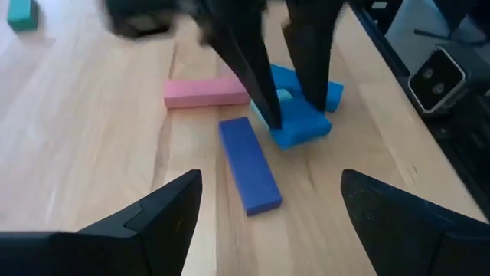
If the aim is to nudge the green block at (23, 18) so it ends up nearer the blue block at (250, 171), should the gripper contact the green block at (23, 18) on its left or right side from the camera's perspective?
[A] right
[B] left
B
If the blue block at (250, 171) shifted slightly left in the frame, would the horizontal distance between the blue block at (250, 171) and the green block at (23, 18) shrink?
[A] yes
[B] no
A
